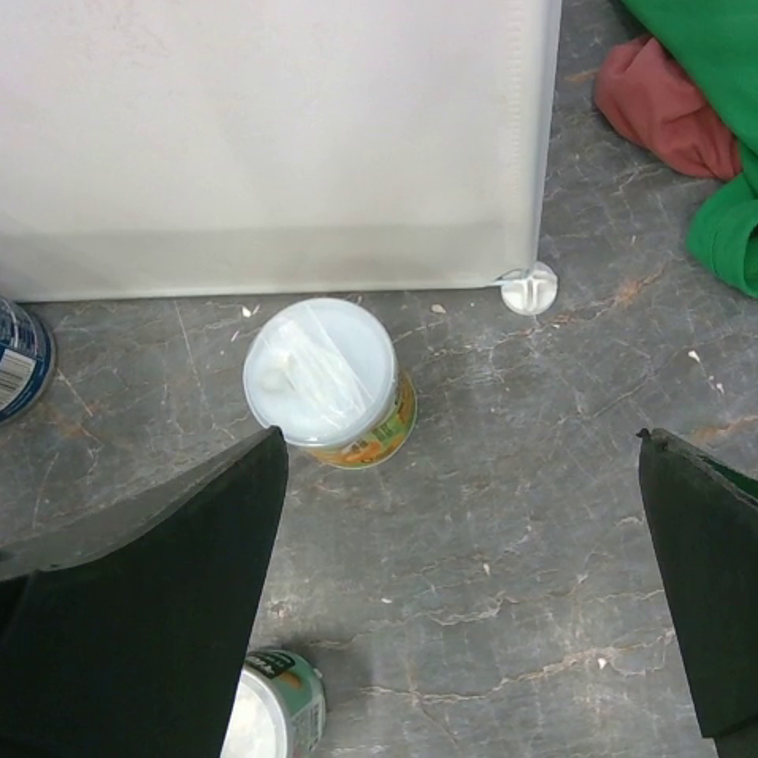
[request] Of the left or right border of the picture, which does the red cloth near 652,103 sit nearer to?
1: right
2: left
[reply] 1: right
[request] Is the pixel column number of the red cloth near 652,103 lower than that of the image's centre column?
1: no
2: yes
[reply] 1: no
